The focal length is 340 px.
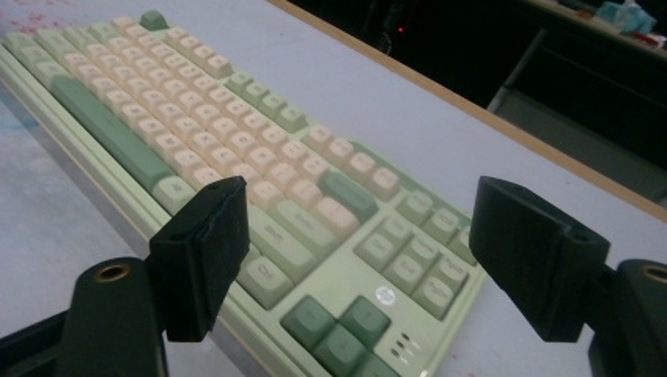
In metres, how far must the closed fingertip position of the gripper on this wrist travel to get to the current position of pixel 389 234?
0.09

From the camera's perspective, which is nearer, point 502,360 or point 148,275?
point 148,275

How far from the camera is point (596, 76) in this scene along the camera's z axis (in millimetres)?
1316

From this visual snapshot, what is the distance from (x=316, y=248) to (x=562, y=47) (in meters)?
1.60

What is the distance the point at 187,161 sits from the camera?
20.1 cm

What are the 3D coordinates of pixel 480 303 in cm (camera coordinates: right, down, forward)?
(9.6, 7.5, 22.0)

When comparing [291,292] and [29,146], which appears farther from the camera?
[29,146]

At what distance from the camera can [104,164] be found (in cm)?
19.5

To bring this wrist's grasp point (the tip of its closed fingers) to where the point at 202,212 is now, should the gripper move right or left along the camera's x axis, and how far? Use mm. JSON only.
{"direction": "left", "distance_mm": 38}

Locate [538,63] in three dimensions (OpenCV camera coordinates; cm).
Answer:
(86.2, -52.3, 142.0)

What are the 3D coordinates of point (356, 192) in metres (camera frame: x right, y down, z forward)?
(0.015, 0.003, 0.212)

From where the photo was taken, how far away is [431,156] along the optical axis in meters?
0.34

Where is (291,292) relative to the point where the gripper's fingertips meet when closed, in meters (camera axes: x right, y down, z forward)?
(-0.029, 0.044, 0.053)

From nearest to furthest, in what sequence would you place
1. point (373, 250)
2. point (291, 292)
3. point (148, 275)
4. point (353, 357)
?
1. point (148, 275)
2. point (353, 357)
3. point (291, 292)
4. point (373, 250)

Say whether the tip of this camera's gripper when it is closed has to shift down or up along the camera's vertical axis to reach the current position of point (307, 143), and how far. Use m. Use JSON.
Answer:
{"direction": "up", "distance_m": 0.038}

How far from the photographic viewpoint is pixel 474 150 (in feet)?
1.21

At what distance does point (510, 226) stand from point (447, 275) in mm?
108

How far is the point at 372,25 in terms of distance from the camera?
185.7cm

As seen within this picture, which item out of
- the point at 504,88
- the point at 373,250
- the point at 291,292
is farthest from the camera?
the point at 504,88

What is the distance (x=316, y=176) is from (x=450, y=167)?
0.17 metres

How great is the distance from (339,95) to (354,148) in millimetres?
138

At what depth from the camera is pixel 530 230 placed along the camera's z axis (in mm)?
78

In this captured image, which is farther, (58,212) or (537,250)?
(58,212)

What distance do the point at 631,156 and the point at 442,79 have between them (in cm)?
85.4

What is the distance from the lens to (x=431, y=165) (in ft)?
1.06

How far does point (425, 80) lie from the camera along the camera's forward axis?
520mm

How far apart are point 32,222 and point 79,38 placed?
0.17 metres
